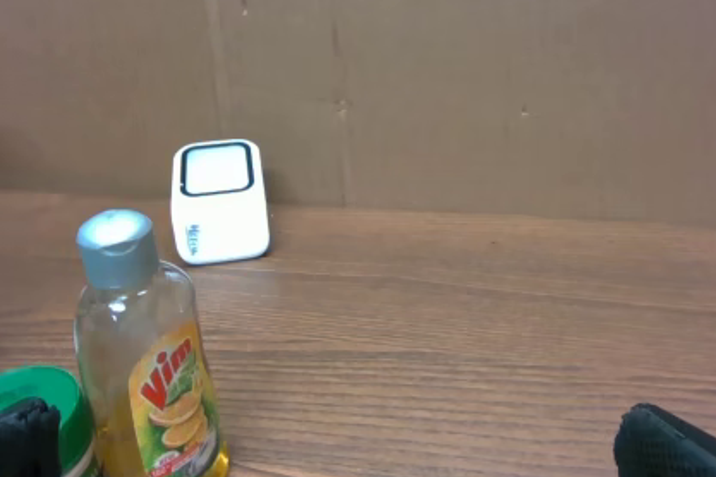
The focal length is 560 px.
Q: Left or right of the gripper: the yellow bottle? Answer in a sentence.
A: To reach the yellow bottle, the hand has to go left.
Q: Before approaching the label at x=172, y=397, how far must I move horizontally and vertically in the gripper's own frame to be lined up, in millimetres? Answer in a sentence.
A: The alignment correction needed for the label at x=172, y=397 in the gripper's frame is 85 millimetres left and 110 millimetres down.
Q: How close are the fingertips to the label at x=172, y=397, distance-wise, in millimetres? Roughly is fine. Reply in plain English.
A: Straight-line range from the fingertips to the label at x=172, y=397: 192 millimetres.
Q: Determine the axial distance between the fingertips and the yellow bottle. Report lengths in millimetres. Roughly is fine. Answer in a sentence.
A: Only counting the approach direction, the yellow bottle is forward of the fingertip plane by 125 millimetres.
